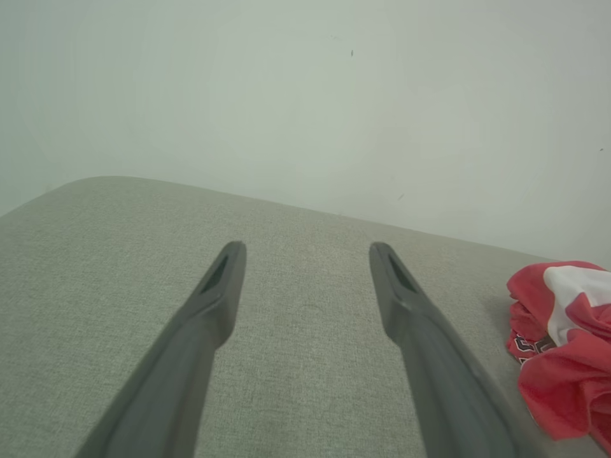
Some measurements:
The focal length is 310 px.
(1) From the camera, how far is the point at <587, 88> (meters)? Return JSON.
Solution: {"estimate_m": 0.594}
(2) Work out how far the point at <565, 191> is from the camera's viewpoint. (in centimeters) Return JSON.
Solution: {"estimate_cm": 67.8}
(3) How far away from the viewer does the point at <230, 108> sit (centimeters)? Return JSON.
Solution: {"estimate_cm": 60.5}
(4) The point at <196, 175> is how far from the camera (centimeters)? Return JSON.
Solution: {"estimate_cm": 65.9}
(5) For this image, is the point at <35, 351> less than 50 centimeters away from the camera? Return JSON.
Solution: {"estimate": true}
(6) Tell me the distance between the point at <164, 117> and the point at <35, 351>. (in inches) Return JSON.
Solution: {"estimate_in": 20.7}
